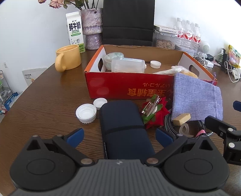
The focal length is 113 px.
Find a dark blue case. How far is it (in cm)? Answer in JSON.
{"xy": [123, 125], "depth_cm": 17.2}
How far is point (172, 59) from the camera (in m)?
0.40
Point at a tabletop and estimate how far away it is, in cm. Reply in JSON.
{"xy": [45, 108], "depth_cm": 23.6}
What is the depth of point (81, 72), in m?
0.36
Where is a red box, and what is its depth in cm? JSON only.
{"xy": [129, 87], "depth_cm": 23.3}
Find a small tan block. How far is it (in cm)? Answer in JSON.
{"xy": [181, 119], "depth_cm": 17.6}
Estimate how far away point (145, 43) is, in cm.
51.1
